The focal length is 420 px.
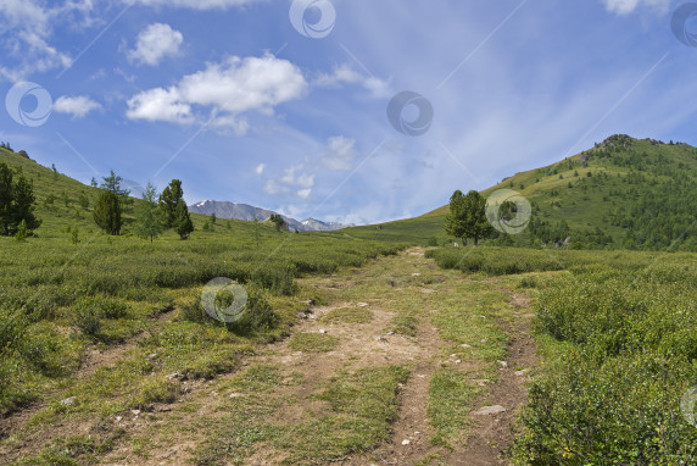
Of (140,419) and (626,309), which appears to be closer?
(140,419)

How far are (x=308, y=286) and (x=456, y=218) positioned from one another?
42.7 m

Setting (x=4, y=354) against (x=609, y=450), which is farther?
(x=4, y=354)

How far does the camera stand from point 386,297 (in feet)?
70.2

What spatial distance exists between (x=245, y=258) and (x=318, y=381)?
20.5m

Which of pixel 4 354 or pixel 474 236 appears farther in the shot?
pixel 474 236

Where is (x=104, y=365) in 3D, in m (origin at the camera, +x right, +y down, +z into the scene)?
(-5.91, 3.21, 9.44)

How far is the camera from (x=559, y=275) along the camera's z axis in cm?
2727

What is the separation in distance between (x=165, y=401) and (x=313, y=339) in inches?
223

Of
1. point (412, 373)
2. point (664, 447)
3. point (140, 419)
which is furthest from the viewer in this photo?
point (412, 373)

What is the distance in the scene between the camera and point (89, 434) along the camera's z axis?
254 inches

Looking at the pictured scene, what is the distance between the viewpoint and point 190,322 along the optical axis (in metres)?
13.0

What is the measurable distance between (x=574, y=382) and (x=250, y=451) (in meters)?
5.02

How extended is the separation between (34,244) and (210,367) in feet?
94.2

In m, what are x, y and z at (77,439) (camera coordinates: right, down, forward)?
(-4.33, 3.31, 6.20)

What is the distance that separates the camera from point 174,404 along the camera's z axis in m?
8.03

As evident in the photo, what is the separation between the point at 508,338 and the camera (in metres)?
13.7

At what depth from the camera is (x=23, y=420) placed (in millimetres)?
6727

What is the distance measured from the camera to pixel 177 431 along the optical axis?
6960mm

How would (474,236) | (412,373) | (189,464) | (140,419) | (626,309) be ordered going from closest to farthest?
(189,464)
(140,419)
(412,373)
(626,309)
(474,236)

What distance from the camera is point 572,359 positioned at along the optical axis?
27.2 ft

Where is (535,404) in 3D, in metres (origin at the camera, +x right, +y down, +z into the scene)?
(2.75, 2.58, 6.77)

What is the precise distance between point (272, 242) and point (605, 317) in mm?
43814
